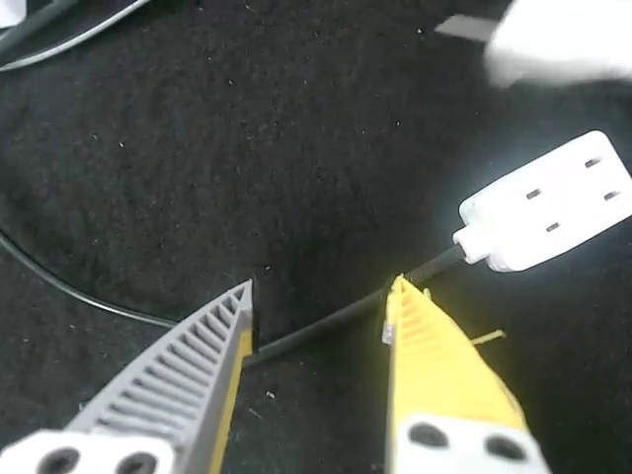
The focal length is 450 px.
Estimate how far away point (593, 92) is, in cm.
16.5
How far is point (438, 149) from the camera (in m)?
0.161
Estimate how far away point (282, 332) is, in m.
0.151
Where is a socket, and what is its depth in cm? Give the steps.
Pixel: (548, 218)
Opposite edges: (464, 251), (624, 166)
Size in pixels = sqrt((624 - 464)^2 + (251 - 166)^2) = 181 px
True size ≈ 5.6 cm
Distance from the camera = focal length * true size / size in pixels = 450 * 5.6 / 181 = 13.9 cm
